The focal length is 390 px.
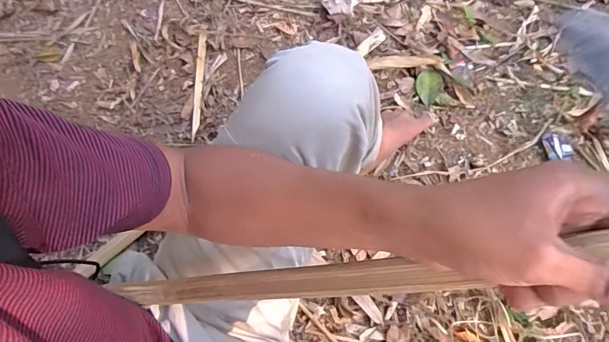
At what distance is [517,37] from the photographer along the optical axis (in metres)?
0.94

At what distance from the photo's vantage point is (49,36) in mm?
937

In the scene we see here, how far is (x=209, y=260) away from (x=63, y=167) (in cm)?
20.1

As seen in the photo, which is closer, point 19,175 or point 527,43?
point 19,175

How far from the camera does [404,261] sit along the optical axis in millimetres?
269

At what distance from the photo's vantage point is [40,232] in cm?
24.1

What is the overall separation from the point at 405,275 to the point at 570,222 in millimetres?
103

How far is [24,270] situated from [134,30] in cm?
86.0

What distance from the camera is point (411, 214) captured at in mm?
220

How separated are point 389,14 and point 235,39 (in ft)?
1.28

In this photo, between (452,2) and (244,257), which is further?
(452,2)

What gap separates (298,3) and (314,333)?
777mm

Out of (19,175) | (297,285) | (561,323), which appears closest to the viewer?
(19,175)

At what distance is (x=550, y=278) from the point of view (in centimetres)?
18.4

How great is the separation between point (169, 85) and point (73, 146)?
26.27 inches

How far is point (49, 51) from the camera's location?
0.91 m

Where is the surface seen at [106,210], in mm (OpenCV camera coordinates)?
(-132, 27, 260)

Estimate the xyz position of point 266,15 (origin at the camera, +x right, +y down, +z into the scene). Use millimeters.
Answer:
(-95, -383, 960)

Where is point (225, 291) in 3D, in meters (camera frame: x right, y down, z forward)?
(-0.074, 0.112, 0.365)

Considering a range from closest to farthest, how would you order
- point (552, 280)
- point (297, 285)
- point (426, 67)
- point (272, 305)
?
1. point (552, 280)
2. point (297, 285)
3. point (272, 305)
4. point (426, 67)

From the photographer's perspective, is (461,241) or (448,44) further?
(448,44)

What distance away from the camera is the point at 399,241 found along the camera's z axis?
0.24 meters

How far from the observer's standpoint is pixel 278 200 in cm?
28.1
